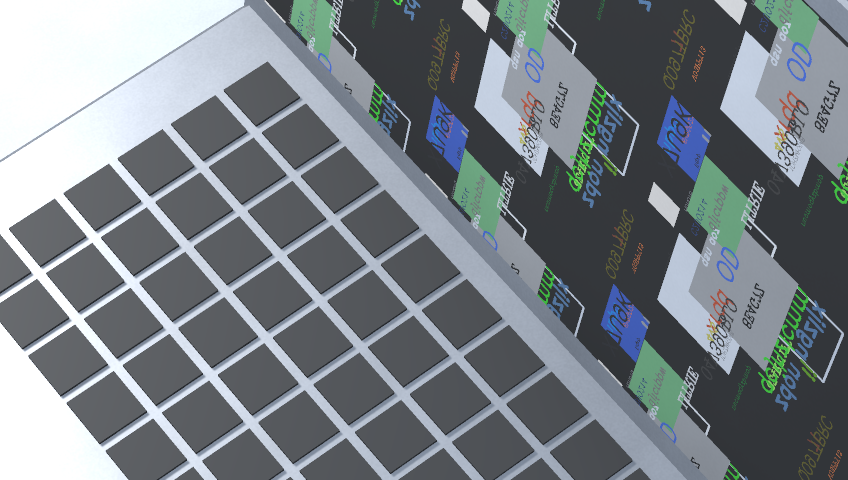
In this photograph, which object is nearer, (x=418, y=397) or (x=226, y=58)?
(x=418, y=397)

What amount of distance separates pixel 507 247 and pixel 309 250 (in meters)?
0.058

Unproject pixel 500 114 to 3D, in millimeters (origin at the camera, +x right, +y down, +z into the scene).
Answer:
(21, -34, 837)

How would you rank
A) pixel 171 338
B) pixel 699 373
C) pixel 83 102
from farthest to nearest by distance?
pixel 83 102 > pixel 171 338 > pixel 699 373

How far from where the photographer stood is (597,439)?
33.40 inches

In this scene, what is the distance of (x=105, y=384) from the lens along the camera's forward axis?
2.825ft

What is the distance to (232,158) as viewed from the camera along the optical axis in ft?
2.947

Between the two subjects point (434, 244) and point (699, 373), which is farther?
point (434, 244)

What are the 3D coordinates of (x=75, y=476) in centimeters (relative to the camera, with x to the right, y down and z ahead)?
(-9.5, 6.5, 84.8)

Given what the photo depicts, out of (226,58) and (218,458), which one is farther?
(226,58)

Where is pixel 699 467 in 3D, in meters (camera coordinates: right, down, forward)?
(0.074, 0.061, 0.834)

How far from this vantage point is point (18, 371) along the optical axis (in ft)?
2.838

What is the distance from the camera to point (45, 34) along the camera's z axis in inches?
36.94

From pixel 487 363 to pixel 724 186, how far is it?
4.72 inches

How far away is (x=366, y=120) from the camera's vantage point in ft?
2.952

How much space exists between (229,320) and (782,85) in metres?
0.206

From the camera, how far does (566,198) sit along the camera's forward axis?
82.9 cm

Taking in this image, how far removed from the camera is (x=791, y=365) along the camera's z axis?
2.550 ft

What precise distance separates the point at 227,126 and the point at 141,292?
59mm

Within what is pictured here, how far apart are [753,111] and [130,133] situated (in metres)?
0.230

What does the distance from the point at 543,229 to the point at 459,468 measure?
0.226 feet

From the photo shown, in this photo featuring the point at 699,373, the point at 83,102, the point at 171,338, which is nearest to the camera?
the point at 699,373

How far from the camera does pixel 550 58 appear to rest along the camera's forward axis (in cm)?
80.5
